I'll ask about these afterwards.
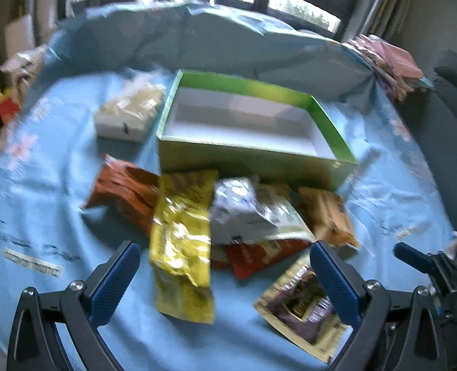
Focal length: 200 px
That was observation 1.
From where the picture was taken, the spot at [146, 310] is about 150 mm away.
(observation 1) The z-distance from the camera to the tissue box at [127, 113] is 248 mm.
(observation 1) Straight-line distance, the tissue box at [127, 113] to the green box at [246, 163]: 180 mm.
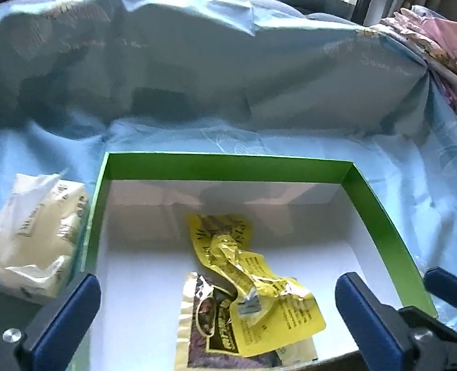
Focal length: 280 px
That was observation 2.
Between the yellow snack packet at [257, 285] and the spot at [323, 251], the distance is 116 mm.
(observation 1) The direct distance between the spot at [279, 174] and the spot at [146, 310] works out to 216 mm.
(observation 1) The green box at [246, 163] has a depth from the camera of 235 mm.
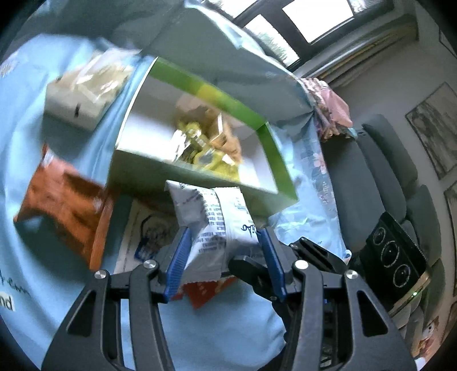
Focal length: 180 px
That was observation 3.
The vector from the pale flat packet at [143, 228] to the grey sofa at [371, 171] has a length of 1141 mm.
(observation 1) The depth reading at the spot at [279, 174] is 254 mm.
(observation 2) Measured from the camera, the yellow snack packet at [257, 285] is 214 mm away.
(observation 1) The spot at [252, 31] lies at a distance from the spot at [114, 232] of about 602 mm.
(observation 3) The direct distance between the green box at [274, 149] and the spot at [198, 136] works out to 159 mm.
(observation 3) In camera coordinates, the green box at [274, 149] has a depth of 337 mm.
